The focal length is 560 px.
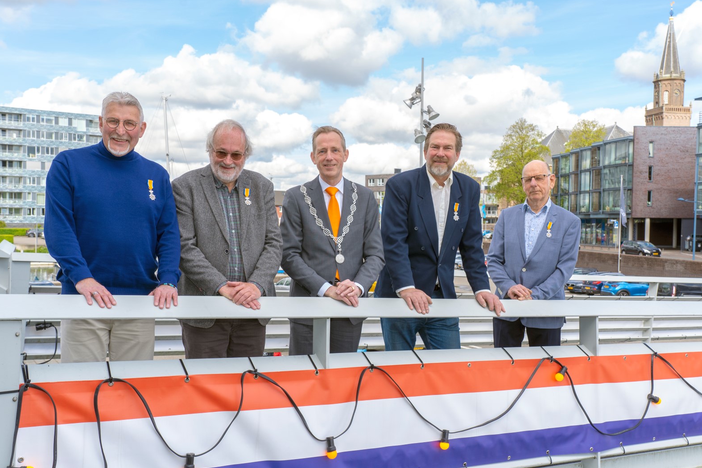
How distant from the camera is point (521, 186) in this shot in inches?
1972

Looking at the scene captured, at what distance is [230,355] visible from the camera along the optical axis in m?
3.05

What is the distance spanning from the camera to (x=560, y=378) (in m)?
3.03

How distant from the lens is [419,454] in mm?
2668

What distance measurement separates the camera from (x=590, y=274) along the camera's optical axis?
95.2 ft

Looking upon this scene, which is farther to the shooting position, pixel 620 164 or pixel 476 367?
pixel 620 164

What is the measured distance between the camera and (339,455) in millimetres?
2498

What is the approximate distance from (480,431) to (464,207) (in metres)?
1.40

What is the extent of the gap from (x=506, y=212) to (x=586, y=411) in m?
1.54

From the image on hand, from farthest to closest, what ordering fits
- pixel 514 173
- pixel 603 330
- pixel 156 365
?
pixel 514 173, pixel 603 330, pixel 156 365

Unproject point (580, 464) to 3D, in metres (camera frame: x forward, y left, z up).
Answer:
(3.13, -1.28, -1.29)

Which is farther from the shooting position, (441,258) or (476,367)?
(441,258)

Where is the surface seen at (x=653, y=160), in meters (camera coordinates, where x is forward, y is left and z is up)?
(58.03, -31.45, 7.67)

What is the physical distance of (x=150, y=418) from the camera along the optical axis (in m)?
2.19

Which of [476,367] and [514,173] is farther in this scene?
[514,173]

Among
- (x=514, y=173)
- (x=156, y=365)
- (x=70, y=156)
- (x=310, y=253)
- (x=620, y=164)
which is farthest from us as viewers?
(x=620, y=164)

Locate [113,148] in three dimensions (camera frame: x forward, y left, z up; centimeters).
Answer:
(276, 117, 42)

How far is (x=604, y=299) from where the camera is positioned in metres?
3.49

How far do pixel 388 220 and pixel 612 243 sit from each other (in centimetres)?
6135

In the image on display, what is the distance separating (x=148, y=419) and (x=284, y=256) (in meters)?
1.32

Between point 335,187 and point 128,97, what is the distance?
1303 millimetres

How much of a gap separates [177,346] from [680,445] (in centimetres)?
379

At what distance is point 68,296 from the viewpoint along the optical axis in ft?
6.80
